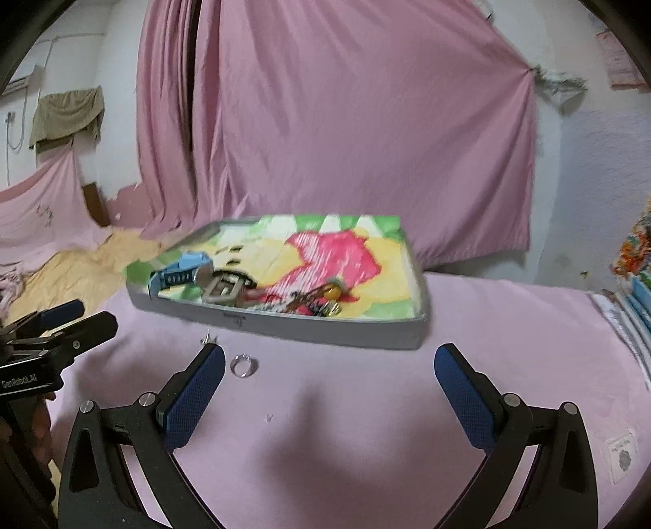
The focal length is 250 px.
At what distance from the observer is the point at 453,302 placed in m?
0.266

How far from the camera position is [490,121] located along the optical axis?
28.29 inches

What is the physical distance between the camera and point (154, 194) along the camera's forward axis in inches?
56.29

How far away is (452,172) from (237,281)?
94.4cm

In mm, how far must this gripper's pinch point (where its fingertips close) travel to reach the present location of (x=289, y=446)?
81

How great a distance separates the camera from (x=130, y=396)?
0.148 meters

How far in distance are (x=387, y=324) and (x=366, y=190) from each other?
865 mm

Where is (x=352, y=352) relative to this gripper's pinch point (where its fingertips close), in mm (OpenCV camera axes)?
(21, 31, 79)

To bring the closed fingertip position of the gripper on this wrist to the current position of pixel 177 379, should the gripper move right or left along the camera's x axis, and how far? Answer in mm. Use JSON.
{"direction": "left", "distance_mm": 55}

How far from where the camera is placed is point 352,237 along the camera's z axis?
39.1cm

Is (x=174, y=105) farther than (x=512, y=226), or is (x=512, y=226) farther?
(x=174, y=105)

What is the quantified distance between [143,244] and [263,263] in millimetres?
1492

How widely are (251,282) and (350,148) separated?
83.5 cm

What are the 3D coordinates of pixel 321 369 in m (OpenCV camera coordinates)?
(-0.005, 0.078, 0.194)

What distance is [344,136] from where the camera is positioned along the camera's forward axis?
0.889 metres

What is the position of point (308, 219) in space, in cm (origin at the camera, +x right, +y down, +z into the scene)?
(-3.3, -9.3, 42.2)

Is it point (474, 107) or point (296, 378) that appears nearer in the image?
point (296, 378)

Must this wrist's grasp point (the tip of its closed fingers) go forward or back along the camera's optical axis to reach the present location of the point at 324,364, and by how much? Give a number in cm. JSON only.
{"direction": "forward", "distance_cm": 6.9}

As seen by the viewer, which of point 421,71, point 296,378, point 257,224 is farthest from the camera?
point 421,71

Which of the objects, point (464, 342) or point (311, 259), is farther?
point (311, 259)

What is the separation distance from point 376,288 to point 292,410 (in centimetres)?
17.4

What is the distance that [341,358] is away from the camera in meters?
0.204

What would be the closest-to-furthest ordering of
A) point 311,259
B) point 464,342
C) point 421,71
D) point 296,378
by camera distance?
point 296,378 → point 464,342 → point 311,259 → point 421,71

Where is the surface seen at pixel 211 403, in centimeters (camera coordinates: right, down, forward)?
(-8.9, 9.9, 16.0)

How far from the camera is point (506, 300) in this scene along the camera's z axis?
259 millimetres

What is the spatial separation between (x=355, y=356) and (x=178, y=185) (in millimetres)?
1582

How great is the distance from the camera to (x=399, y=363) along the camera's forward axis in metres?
0.196
